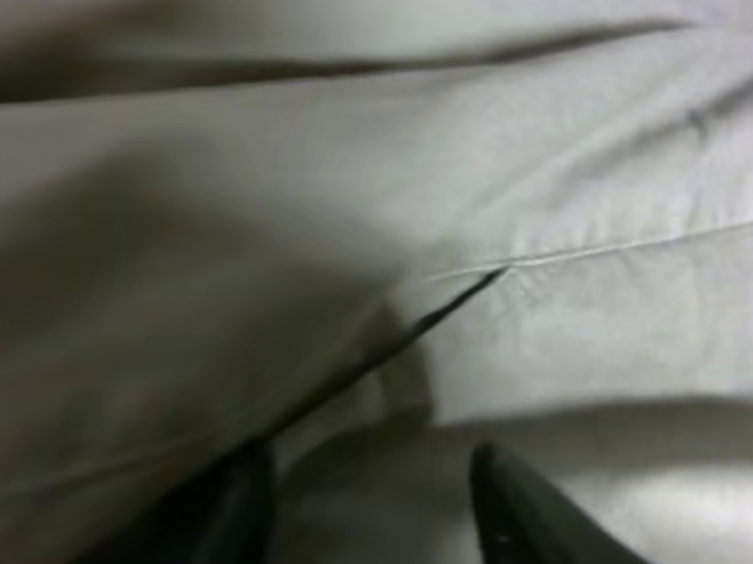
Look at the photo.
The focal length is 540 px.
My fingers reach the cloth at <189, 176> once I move 4.3 centimeters to the left, 3.8 centimeters up and 5.4 centimeters forward.
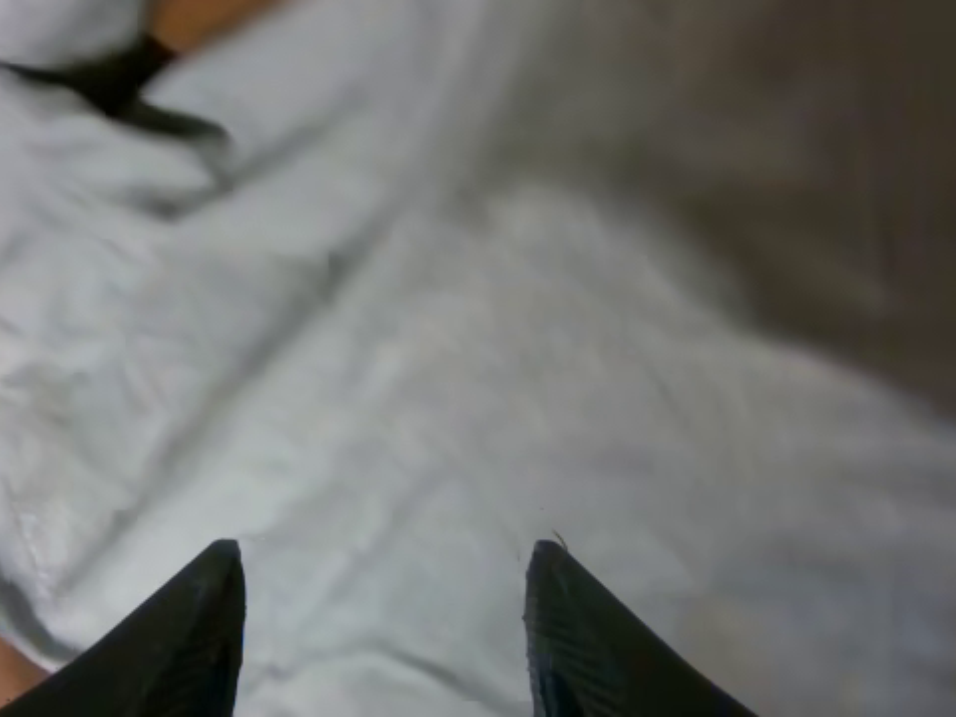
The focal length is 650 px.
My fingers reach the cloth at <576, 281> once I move 4.3 centimeters to the right, 2.6 centimeters up and 6.9 centimeters forward.
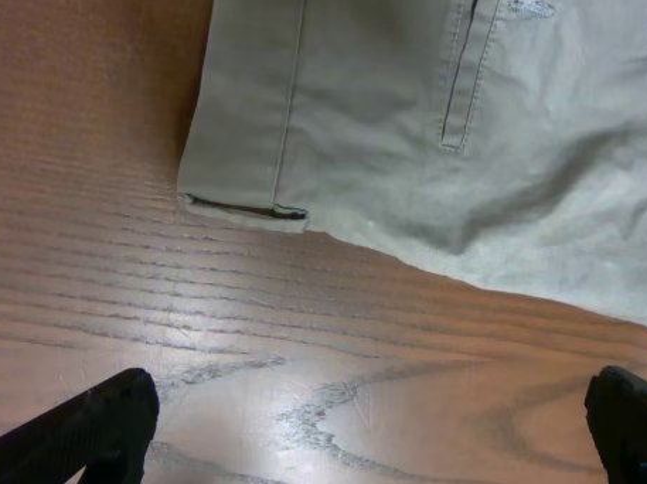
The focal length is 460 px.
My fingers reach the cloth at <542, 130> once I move 8.6 centimeters to the right, 1.5 centimeters up and 16.0 centimeters forward.
